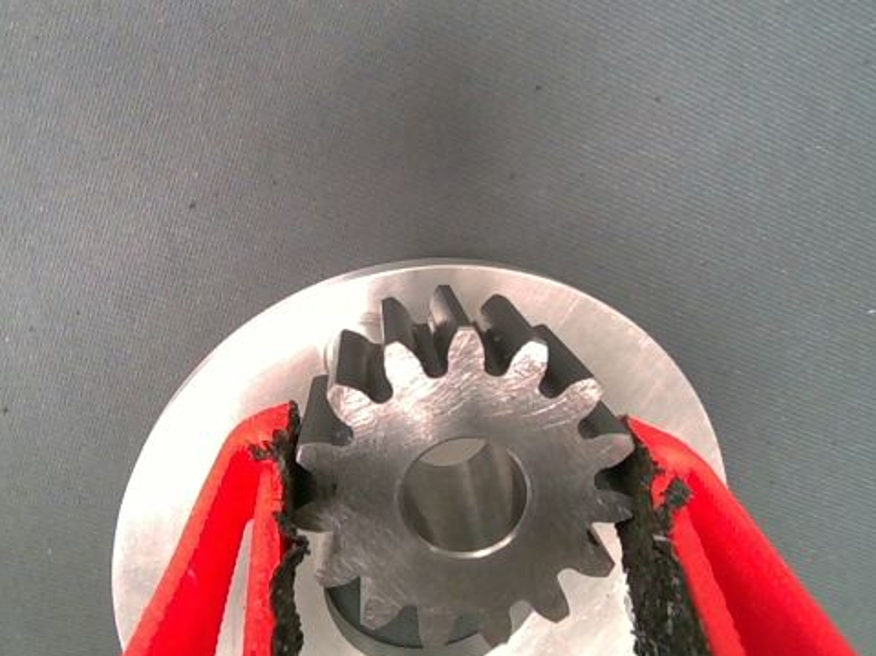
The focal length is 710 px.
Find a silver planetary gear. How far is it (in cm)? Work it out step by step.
Location: (467, 529)
Edges: (302, 466), (611, 466)
Apparent size = 611 - 302 = 309 px
Real size ≈ 3.7 cm
Depth = focal length * real size / apparent size = 710 * 3.7 / 309 = 8.5 cm
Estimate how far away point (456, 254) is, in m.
0.145
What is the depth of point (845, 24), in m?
0.146
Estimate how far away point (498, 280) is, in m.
0.137
